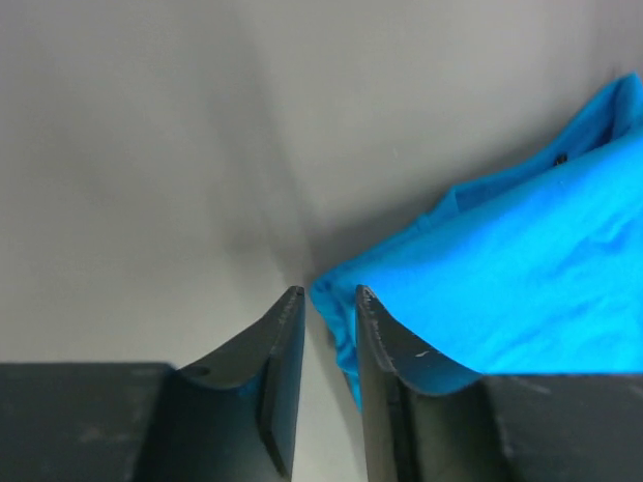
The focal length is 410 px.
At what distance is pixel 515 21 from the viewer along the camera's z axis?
19.1 cm

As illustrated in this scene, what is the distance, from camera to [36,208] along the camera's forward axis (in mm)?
136

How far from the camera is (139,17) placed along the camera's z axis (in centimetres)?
13.4

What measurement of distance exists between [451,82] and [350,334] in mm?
124

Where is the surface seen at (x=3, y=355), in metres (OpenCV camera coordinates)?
(-0.114, 0.041, 0.144)

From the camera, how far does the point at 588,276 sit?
0.718 feet

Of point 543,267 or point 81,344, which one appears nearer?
point 81,344

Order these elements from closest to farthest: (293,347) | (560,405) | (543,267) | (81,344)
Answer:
(560,405) → (293,347) → (81,344) → (543,267)

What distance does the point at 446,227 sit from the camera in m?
0.182

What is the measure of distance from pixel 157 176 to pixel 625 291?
26.1cm

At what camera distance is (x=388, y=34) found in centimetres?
16.8

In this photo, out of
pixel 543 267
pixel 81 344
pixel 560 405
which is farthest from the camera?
pixel 543 267

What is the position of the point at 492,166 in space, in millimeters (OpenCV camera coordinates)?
(89, -39, 209)

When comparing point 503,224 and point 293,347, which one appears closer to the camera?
point 293,347

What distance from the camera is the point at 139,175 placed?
0.146m

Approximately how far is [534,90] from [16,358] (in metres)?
0.259

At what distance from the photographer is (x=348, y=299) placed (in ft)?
0.553

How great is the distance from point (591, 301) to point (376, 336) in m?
0.190

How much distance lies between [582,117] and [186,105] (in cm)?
20.9

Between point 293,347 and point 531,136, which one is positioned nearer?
point 293,347

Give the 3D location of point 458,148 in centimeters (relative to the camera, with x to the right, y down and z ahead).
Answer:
(6.7, -4.5, 19.7)

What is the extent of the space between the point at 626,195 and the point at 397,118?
132 mm

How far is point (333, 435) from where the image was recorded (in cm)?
21.5
